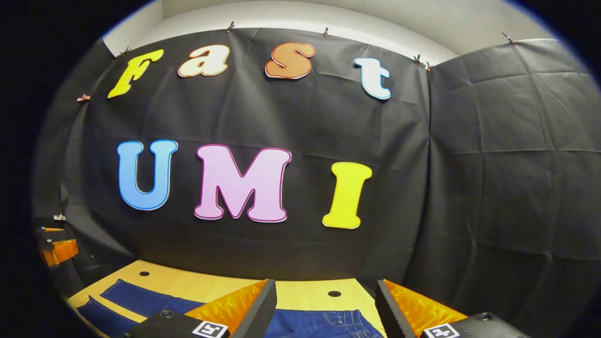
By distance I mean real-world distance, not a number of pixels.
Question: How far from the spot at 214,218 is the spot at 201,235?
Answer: 108mm

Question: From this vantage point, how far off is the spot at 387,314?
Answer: 79mm

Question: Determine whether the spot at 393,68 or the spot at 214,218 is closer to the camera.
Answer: the spot at 214,218

